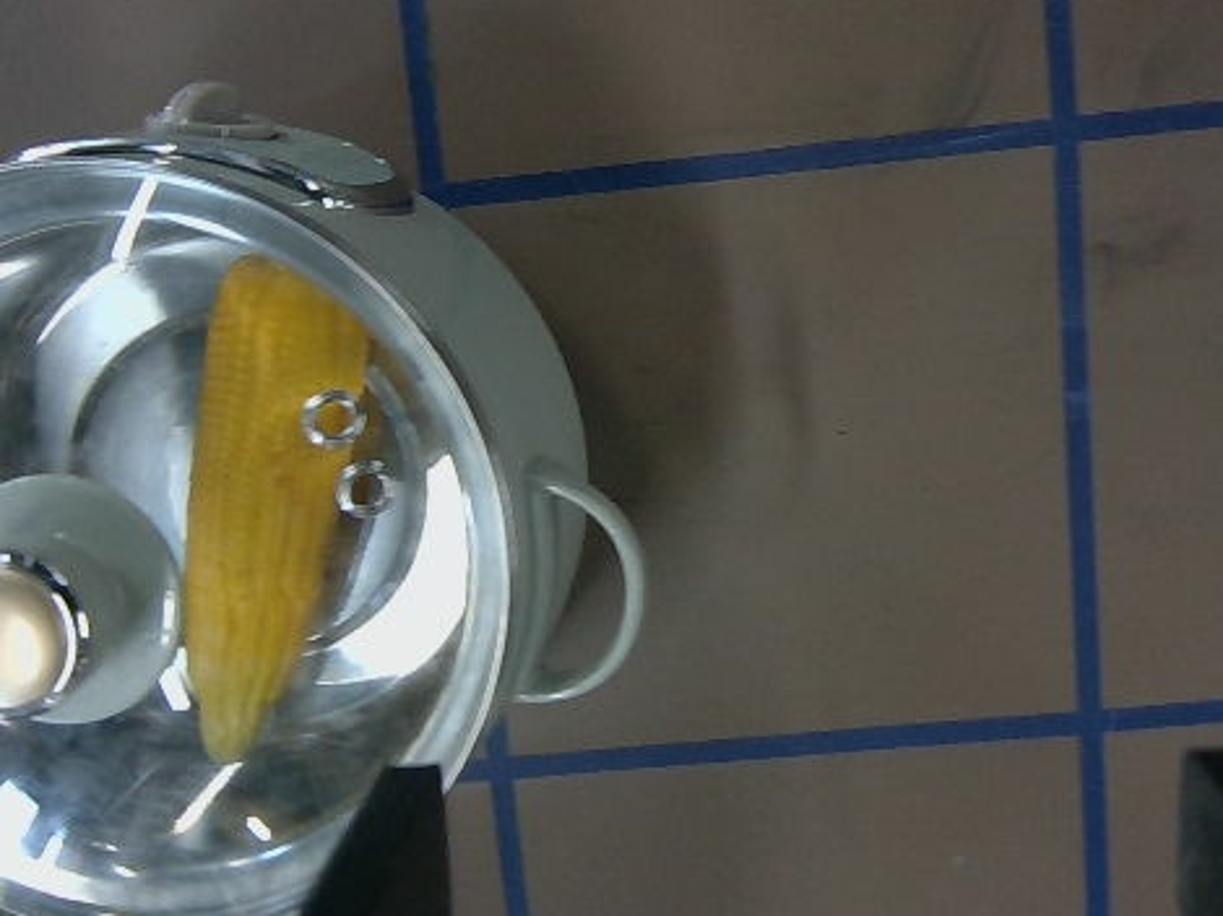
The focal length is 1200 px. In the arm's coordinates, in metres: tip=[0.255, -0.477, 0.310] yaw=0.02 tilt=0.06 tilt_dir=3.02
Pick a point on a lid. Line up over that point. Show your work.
Lid: at (84, 363)
Going straight down, the gripper lands at: (792, 414)
Gap right in the image ≈ -0.252 m
Gap up in the image ≈ 0.030 m
Image right, in the arm's axes = (cos(yaw), sin(yaw)) = (cos(0.02), sin(0.02)) = (1.000, 0.020)
Image up, in the arm's axes = (-sin(yaw), cos(yaw)) = (-0.020, 1.000)
Move = gap right × image right + gap up × image up = -0.252 × (1.000, 0.020) + 0.030 × (-0.020, 1.000) = (-0.253, 0.025) m
Goal = tip + move = (0.255, -0.477) + (-0.253, 0.025) = (0.002, -0.452) m
Distance to move = √((-0.253)² + 0.025²) = 0.254 m
Lined up before moving (within 0.02 m)? 0.254 ≥ 0.02, so no
